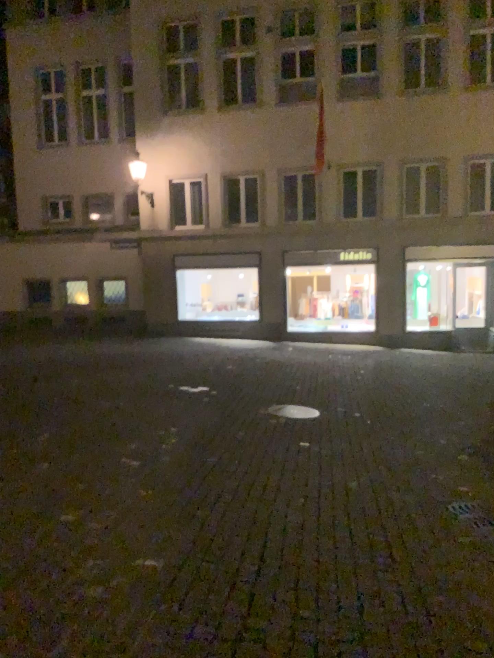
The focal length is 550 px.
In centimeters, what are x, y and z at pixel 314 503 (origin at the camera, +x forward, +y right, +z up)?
(433, 53, -143)

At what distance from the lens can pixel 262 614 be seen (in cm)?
279

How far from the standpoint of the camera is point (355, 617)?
2.78 metres

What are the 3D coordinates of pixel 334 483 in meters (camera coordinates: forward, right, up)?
(4.83, 0.78, -1.42)

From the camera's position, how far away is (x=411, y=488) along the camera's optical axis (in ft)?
15.5

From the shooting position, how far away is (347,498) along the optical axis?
4461 millimetres

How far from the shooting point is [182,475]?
488 cm

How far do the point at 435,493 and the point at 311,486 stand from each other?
103 cm

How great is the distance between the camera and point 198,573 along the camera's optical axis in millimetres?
3162

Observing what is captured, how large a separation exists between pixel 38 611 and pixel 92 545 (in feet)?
2.38

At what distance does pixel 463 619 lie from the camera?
278 cm

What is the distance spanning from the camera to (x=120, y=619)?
8.82 ft

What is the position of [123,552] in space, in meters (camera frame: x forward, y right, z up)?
(3.36, -0.75, -1.41)

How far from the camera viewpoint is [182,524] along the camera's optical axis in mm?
3826
